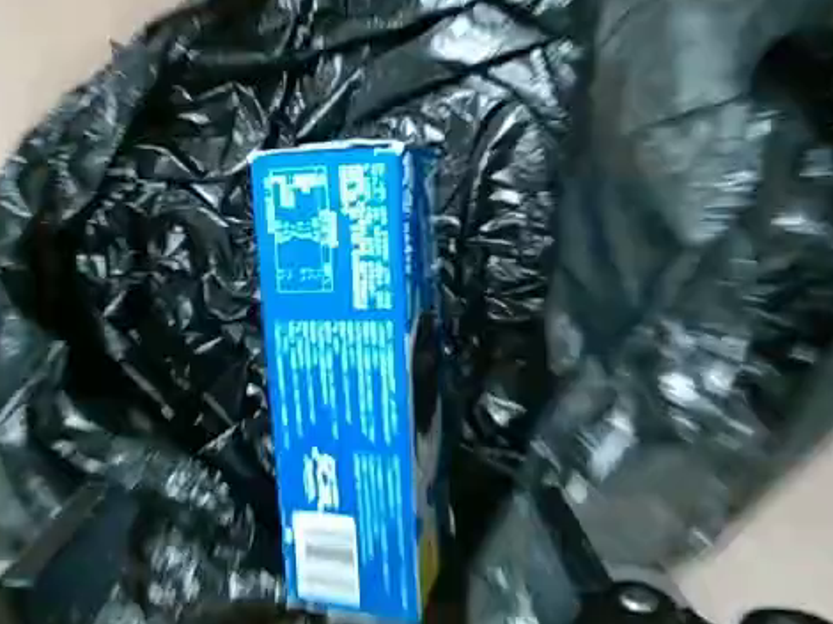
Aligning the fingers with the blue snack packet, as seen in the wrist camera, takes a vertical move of 5 mm up.
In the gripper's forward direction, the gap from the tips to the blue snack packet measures 91 mm.
